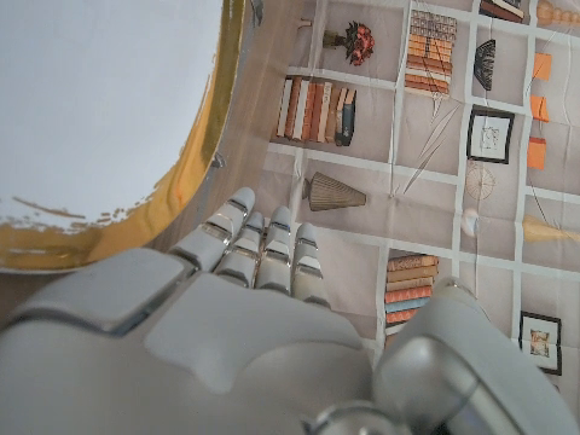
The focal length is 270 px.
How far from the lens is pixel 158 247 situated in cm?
21.6

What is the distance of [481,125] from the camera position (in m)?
0.58

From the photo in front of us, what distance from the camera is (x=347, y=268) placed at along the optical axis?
549mm

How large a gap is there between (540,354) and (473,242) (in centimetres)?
26.1

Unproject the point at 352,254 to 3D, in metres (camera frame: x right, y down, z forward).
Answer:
(0.132, 0.072, 0.553)

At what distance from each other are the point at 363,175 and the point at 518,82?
0.42m

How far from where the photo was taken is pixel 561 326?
0.53 m

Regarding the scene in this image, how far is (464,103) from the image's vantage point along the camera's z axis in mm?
588

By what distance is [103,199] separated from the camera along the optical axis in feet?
0.46

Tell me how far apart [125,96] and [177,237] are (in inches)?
4.90

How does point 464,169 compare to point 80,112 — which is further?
point 464,169

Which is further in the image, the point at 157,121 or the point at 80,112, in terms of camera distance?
the point at 157,121

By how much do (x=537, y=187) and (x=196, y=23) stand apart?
72.4cm

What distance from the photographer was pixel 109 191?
5.65 inches

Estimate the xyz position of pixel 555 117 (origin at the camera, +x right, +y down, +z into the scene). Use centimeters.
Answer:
(61.3, -21.3, 58.2)

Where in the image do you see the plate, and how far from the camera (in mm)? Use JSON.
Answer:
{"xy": [39, 109], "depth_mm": 105}

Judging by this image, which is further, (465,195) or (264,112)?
(465,195)

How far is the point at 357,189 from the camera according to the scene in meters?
0.57
